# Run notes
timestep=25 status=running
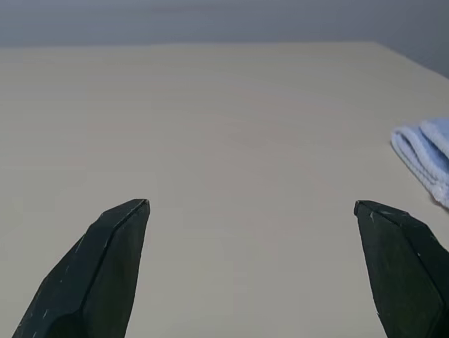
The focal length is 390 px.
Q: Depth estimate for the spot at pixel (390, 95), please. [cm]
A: 59.1 cm.
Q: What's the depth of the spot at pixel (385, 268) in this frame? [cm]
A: 10.1 cm.
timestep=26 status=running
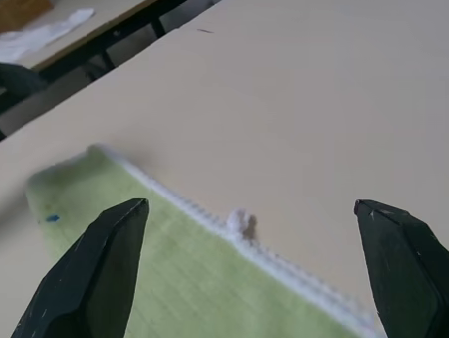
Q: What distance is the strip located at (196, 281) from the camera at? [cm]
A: 26.6 cm.
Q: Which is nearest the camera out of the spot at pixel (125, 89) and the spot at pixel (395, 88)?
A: The spot at pixel (395, 88).
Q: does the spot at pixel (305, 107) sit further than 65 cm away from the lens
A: No.
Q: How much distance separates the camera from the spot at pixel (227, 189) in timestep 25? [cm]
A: 34.7 cm.
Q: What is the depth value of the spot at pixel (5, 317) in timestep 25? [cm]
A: 21.4 cm.
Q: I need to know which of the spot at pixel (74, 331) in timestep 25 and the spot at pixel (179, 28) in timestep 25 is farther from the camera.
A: The spot at pixel (179, 28) in timestep 25.
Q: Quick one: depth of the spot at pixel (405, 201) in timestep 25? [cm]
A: 33.8 cm.
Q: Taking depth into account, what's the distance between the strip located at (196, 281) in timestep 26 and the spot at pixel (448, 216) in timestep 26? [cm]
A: 17.0 cm.
